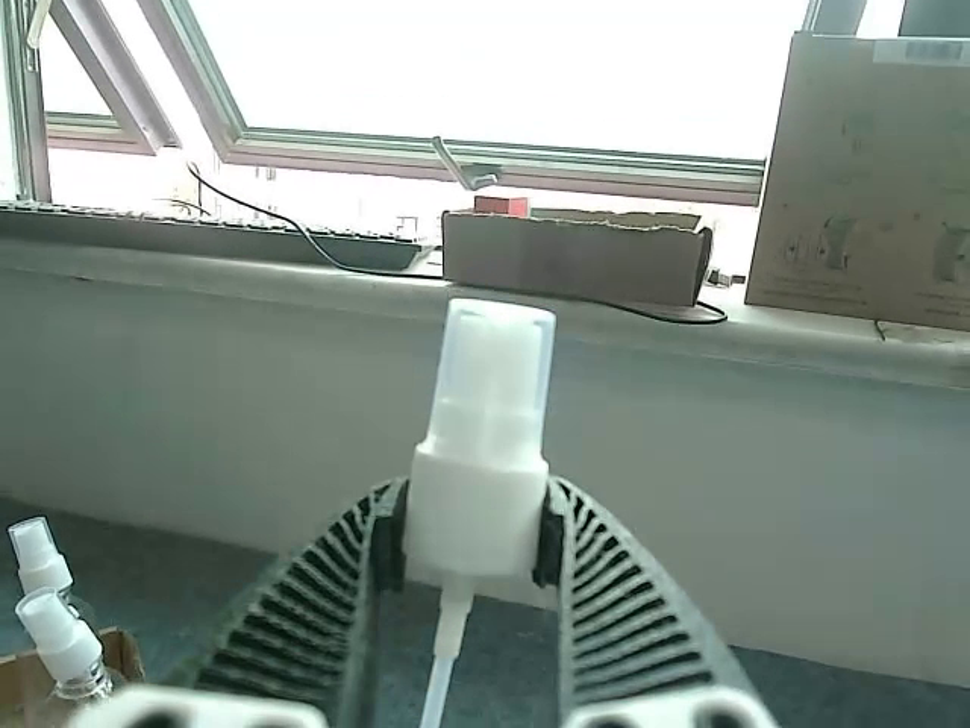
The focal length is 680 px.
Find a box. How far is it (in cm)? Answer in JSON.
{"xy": [864, 228], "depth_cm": 45.8}
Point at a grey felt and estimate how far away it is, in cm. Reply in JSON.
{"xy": [159, 584], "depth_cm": 56.6}
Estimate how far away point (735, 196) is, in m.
0.821
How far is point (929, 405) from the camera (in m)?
0.451
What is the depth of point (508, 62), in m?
0.817
